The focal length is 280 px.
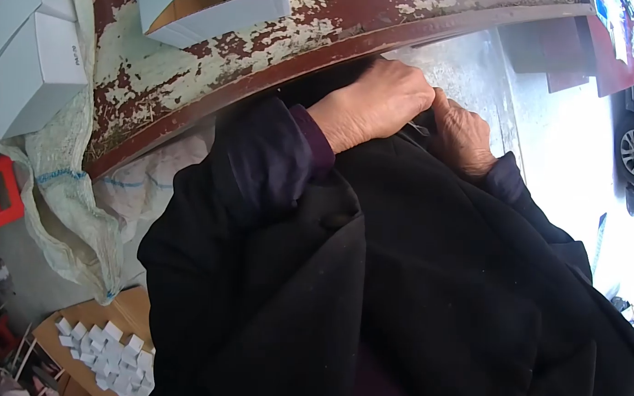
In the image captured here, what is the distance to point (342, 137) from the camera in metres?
0.23

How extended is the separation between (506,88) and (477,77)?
19.5 centimetres

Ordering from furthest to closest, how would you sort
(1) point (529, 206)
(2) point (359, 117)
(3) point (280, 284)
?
(1) point (529, 206) > (2) point (359, 117) > (3) point (280, 284)

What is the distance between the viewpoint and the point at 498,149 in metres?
1.01

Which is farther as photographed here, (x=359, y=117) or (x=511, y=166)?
(x=511, y=166)

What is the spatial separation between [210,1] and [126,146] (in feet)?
0.55

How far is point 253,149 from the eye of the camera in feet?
0.70

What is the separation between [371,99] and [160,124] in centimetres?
20.1

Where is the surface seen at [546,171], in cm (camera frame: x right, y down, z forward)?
(122.7, -11.7, 114.7)

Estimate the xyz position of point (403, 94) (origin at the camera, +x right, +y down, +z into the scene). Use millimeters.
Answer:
(79, -94, 238)

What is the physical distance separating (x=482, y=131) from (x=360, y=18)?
0.641 ft

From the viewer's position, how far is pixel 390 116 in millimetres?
237

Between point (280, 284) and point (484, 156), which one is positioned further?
point (484, 156)

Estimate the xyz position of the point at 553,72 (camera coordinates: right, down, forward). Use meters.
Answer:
(1.090, -0.563, 0.864)

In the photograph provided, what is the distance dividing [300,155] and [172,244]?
12.9cm

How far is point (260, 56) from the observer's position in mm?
240

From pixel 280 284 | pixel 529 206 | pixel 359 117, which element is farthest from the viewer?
pixel 529 206

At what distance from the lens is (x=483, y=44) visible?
0.88 meters

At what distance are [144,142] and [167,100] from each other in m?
0.05

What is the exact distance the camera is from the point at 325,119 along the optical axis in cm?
22.7

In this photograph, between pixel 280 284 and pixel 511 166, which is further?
pixel 511 166

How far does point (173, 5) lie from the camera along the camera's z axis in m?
0.20

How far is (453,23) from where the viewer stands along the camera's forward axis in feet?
0.73
